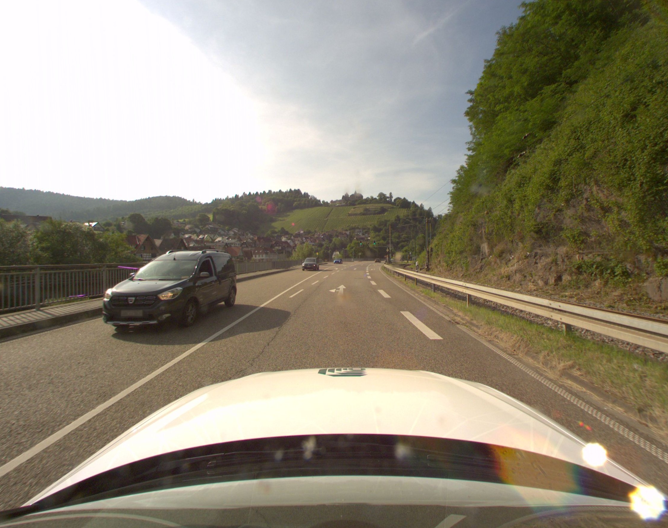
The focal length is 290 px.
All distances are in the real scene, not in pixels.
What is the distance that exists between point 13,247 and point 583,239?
64725 mm

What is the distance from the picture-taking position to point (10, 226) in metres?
44.1

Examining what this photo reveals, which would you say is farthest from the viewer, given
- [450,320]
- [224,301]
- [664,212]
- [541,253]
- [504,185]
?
[504,185]

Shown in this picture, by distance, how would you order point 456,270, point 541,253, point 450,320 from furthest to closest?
point 456,270 → point 541,253 → point 450,320

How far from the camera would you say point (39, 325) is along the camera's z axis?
669 centimetres

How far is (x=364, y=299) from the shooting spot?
11.0m

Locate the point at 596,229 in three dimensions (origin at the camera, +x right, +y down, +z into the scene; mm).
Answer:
(11736, -1541, 12767)

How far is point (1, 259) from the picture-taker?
4218 cm

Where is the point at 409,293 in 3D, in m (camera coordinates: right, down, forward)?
(3.38, 1.30, 13.08)

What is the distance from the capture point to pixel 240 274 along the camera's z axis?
10.4 metres

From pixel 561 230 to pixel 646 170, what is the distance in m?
5.24

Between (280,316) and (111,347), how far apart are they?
144 inches

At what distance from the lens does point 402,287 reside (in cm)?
1562

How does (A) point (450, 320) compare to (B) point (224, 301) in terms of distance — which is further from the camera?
(B) point (224, 301)

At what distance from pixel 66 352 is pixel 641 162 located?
53.7 ft

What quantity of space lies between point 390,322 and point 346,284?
10.9 metres

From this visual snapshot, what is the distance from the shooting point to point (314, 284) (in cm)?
1768

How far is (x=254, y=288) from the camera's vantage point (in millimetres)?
15708

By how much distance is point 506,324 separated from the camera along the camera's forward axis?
18.0 feet

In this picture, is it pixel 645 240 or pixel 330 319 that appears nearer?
pixel 330 319

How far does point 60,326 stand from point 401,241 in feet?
220

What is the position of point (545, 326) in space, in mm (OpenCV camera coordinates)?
(4129, 1208, 5629)

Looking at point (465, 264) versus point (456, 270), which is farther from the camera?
point (456, 270)
